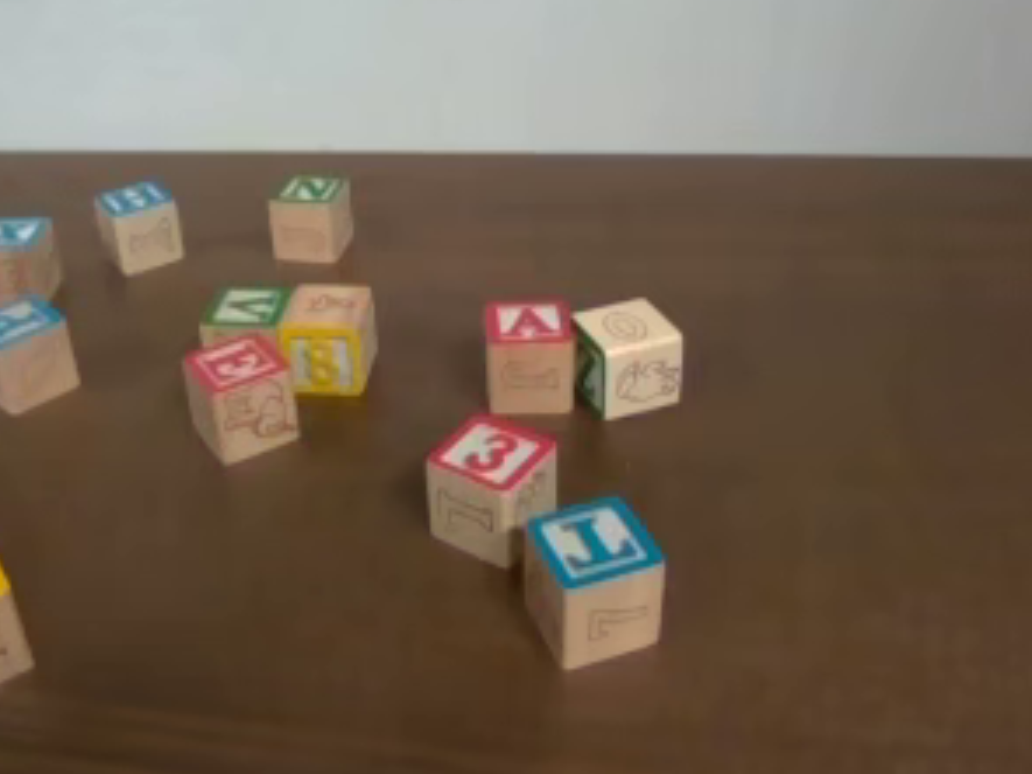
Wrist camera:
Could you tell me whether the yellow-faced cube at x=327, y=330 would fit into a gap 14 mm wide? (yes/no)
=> No.
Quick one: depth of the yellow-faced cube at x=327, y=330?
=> Approximately 41.8 cm.
